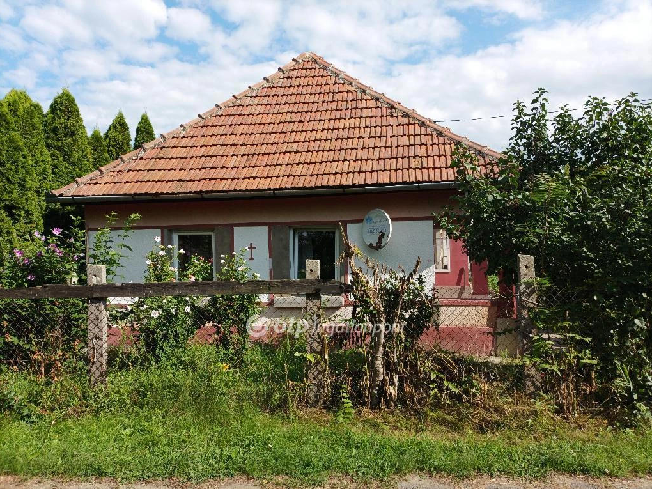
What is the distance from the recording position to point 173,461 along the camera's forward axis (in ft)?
12.1

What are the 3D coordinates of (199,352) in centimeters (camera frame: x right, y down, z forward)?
(-140, 119, 536)

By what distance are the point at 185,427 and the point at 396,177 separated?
521cm

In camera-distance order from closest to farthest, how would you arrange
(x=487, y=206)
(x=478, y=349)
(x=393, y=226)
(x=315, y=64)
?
(x=487, y=206) < (x=478, y=349) < (x=393, y=226) < (x=315, y=64)

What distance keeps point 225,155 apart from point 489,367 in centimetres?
631

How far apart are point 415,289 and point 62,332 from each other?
388cm

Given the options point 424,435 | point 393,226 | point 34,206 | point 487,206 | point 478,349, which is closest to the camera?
point 424,435

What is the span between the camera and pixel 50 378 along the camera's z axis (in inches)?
195

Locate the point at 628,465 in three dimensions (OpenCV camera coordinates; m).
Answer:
(2.27, 1.65, 3.65)

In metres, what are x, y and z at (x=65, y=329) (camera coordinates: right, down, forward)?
(-2.91, 0.95, 5.42)

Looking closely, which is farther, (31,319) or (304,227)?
(304,227)

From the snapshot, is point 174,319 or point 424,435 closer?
point 424,435

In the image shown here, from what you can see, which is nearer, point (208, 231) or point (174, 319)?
point (174, 319)

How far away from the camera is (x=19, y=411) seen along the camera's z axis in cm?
448

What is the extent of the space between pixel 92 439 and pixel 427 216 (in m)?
5.81

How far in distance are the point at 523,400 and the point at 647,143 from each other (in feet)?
10.3

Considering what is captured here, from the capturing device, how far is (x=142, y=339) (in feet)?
18.0

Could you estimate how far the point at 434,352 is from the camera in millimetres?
4809

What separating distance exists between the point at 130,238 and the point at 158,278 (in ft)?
9.72

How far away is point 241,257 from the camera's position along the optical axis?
26.3 ft

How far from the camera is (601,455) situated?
3781 mm

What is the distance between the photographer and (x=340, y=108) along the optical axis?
1008 cm

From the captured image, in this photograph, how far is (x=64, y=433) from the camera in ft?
13.7
